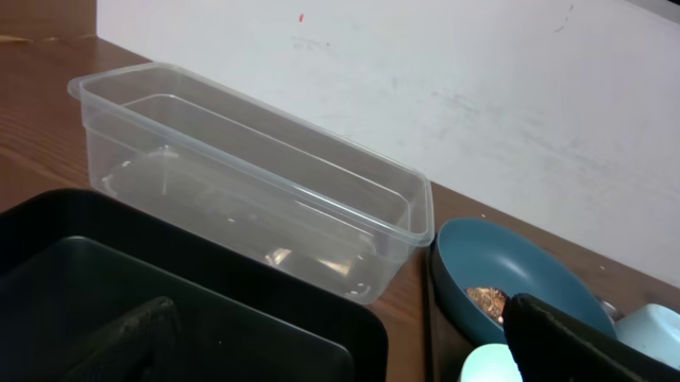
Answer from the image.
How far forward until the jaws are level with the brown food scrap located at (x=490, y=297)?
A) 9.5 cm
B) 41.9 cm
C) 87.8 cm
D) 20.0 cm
D) 20.0 cm
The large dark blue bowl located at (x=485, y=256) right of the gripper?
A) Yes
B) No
A) Yes
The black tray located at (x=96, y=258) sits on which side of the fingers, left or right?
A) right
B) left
B) left
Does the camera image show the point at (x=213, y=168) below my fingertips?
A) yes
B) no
B) no
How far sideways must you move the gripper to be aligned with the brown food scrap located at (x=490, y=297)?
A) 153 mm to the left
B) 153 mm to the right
B) 153 mm to the right
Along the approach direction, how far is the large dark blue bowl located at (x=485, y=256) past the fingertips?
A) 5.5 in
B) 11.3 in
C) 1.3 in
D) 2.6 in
B) 11.3 in
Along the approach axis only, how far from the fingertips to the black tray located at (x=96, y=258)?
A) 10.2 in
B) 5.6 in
B) 5.6 in
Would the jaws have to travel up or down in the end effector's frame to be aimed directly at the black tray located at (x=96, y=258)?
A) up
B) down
B) down
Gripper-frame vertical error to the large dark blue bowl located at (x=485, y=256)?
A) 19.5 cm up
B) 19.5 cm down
B) 19.5 cm down
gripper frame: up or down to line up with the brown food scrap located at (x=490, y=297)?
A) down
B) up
A) down
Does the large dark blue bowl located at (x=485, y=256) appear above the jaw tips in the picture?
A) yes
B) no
A) yes
